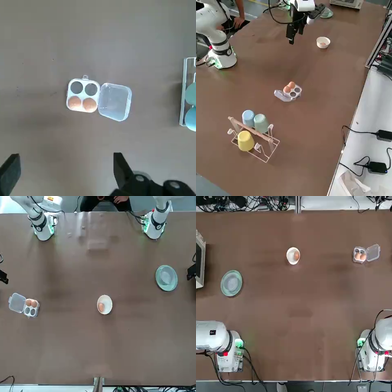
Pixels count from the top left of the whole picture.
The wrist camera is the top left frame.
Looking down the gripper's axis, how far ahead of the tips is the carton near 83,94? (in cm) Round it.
36 cm
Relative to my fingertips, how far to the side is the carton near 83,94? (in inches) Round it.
right: 1 in
